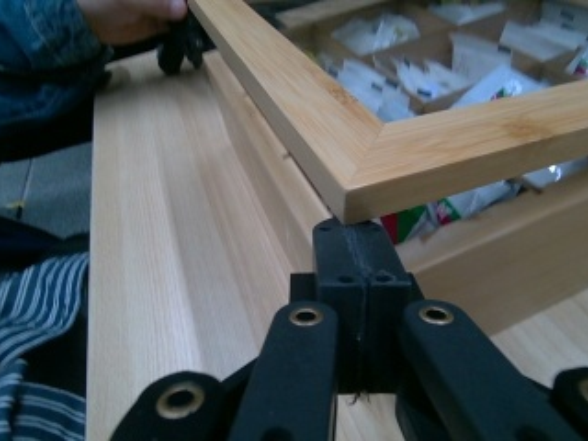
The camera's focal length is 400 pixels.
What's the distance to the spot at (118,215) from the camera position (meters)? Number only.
0.284

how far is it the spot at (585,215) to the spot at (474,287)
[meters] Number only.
0.046

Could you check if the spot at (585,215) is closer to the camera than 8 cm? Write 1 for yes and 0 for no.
0

